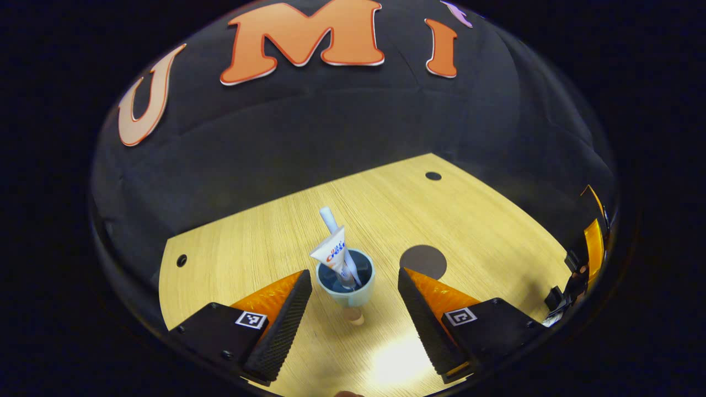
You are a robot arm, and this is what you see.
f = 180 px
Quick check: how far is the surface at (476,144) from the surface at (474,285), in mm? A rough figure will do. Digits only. 529
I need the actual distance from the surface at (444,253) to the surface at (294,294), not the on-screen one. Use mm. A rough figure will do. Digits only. 240
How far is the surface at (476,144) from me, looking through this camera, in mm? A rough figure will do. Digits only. 475
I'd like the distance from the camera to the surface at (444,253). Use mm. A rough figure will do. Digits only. 247
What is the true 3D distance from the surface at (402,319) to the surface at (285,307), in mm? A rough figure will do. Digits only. 173
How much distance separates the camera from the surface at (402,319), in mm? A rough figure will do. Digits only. 173
